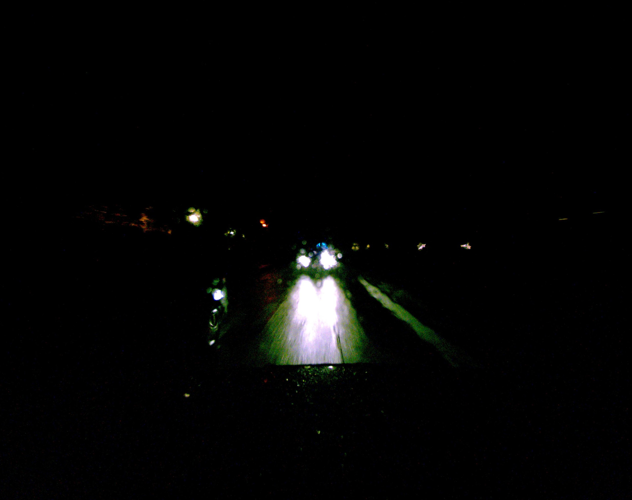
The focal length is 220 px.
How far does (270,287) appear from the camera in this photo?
1012 centimetres

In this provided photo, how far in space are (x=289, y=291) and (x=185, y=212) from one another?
74095mm

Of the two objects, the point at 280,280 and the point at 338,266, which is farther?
the point at 338,266

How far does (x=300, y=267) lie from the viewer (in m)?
20.3

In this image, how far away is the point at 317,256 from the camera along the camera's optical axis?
14077 mm

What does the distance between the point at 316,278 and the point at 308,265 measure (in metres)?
1.57

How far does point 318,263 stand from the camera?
14.9 metres

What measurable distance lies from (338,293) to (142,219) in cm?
2172

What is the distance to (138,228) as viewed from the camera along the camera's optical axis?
67.3ft

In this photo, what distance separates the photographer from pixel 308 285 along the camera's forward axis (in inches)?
413

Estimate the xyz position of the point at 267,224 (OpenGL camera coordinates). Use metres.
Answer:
(-6.49, 3.58, -28.86)

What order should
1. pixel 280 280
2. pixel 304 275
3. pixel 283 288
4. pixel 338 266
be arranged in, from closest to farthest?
pixel 283 288
pixel 280 280
pixel 304 275
pixel 338 266

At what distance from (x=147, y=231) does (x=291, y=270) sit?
15721 millimetres

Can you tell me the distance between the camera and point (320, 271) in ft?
45.9

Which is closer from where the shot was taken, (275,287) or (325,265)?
(275,287)

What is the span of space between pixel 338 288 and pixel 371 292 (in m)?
1.89

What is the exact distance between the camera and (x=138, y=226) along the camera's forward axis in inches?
801

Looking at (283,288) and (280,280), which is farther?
(280,280)

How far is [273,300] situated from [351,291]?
2978mm

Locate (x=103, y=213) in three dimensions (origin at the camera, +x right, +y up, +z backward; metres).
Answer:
(-15.20, 2.76, -15.78)

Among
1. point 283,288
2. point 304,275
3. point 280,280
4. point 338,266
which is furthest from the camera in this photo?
point 338,266

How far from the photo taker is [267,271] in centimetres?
1725

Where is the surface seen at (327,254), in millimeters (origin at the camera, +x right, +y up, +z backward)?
(696, -132, -14924)
